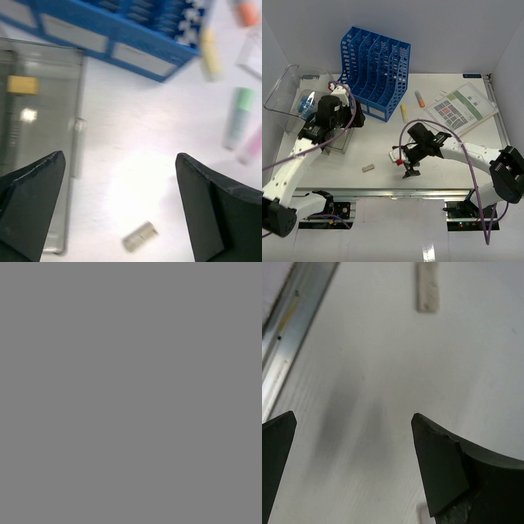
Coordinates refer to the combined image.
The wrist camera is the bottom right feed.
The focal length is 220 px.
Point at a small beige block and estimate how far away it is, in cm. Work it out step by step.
Position in the image: (427, 285)
Opposite edges: (415, 286), (437, 285)
Size in the image = √((437 − 415)² + (286 − 285)²) = 22 px
True size ≈ 2.4 cm
Depth = focal length × true size / size in the image = 220 × 2.4 / 22 = 24.0 cm
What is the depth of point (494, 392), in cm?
23.7
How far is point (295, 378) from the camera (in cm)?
22.0
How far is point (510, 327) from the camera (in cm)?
24.1
